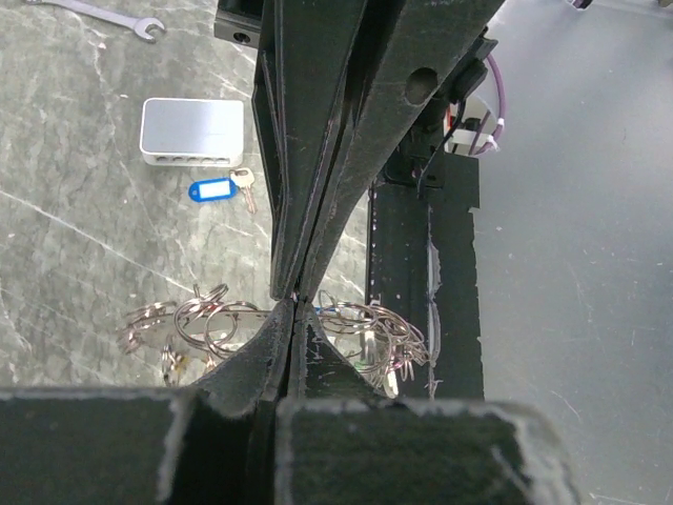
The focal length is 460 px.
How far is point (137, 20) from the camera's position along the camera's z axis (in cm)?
52.5

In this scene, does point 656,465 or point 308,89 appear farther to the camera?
point 656,465

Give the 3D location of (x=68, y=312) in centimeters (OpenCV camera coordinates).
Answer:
(-24.6, 5.6, 40.3)

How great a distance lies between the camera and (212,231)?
1.494ft

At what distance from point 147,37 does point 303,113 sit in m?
0.506

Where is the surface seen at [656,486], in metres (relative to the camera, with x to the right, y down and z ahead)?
(0.311, 0.228, 0.450)

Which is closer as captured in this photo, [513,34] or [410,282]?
[410,282]

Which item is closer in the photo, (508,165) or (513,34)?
(508,165)

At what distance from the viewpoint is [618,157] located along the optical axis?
0.588 m

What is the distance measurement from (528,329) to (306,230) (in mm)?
415

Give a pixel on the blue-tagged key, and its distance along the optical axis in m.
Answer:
[215, 190], 0.467 m

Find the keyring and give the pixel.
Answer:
(209, 321)

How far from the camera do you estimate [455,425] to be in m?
0.033

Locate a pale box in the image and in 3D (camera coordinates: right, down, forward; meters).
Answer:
[192, 129], at (-0.149, -0.127, 0.465)

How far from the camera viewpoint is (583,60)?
63.9 centimetres

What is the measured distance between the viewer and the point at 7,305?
0.395 m

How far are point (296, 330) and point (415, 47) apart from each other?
71 mm

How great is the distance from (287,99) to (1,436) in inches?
3.78

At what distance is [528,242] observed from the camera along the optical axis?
51.8 cm

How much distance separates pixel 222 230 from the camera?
1.503 ft
